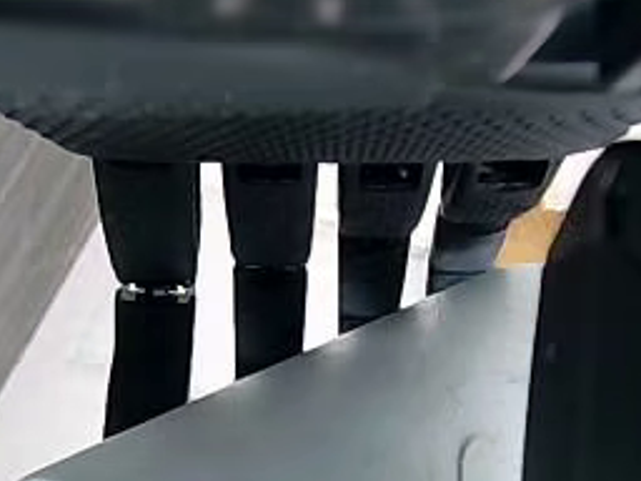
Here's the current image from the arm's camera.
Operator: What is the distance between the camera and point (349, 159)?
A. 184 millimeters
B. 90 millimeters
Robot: B
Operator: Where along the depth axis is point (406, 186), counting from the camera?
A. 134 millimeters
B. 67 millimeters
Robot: A
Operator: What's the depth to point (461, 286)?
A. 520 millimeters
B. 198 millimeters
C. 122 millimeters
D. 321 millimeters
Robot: C
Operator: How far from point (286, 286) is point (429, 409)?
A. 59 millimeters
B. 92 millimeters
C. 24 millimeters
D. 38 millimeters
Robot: A
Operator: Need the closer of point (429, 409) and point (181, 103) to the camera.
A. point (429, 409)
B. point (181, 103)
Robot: B
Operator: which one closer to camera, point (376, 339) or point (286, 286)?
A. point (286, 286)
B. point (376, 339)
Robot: B
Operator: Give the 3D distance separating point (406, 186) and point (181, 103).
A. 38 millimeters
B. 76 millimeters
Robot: B
